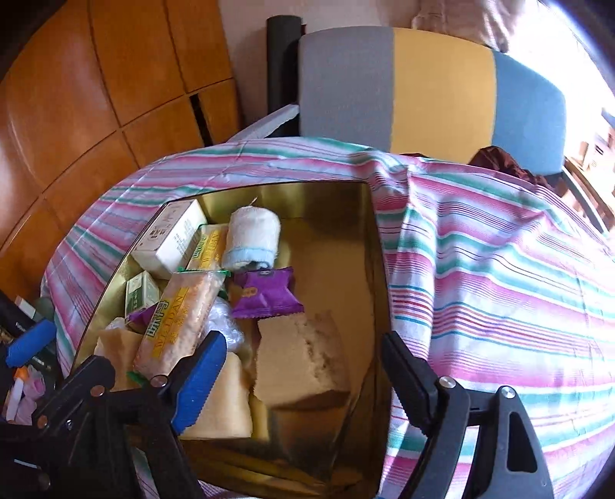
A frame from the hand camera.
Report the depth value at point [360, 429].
around 0.139 m
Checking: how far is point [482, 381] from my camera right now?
around 0.137 m
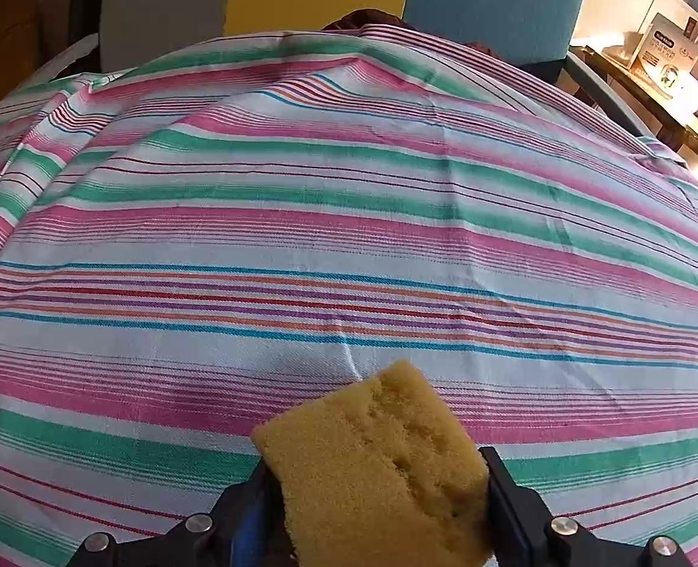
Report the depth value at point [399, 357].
around 0.141 m
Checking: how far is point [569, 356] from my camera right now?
around 0.149 m
